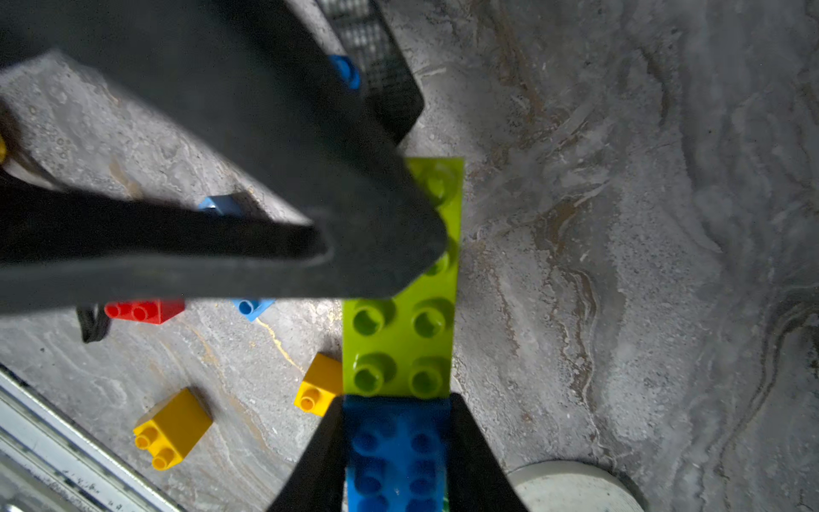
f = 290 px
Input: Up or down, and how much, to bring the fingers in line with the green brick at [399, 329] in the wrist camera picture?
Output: Move 3.5 centimetres up.
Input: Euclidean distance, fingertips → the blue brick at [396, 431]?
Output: Roughly 1.3 centimetres.
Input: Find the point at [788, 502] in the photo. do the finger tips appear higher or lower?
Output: The finger tips are higher in the photo.
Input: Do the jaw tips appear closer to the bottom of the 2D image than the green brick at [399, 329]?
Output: Yes.
